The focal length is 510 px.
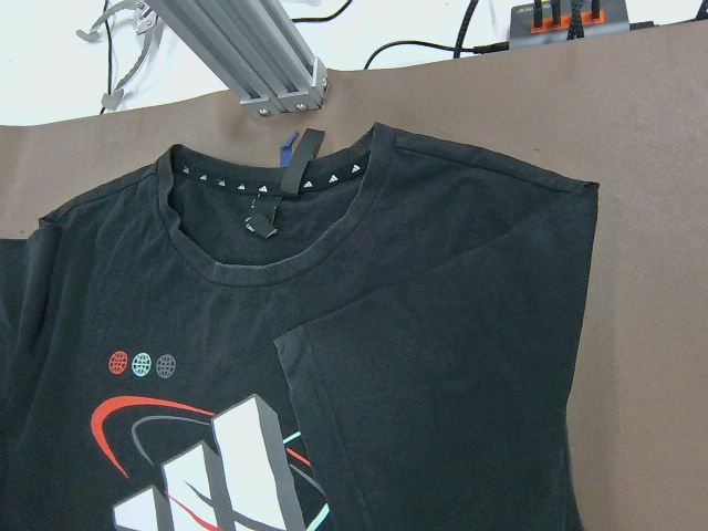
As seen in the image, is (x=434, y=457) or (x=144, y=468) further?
(x=144, y=468)

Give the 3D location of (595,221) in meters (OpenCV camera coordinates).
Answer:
(0.143, -0.025, 0.305)

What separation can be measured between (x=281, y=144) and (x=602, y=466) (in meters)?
0.31

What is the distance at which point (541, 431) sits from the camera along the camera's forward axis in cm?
28.2

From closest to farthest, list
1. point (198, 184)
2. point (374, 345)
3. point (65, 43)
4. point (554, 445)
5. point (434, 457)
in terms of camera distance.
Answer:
point (554, 445)
point (434, 457)
point (374, 345)
point (198, 184)
point (65, 43)

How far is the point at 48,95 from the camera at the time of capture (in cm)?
70.2

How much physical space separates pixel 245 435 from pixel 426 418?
0.415 feet

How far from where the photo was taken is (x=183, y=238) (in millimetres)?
407

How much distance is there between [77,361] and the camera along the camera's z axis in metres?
0.41

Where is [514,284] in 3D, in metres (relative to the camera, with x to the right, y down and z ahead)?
(0.097, 0.013, 0.312)

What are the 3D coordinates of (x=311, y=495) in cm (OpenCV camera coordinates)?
(-2.8, 14.6, 32.2)

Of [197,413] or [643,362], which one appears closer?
[643,362]

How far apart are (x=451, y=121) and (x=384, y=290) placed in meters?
0.13

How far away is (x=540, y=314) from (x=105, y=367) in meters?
0.33

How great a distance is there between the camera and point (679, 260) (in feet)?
0.95

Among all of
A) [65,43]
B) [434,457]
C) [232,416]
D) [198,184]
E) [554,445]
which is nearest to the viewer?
[554,445]

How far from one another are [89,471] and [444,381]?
274 millimetres

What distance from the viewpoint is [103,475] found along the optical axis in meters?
0.38

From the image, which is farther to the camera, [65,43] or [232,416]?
[65,43]

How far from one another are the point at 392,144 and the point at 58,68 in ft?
1.95

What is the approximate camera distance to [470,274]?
32.4 centimetres

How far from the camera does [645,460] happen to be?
0.27 m

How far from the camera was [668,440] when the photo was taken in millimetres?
268
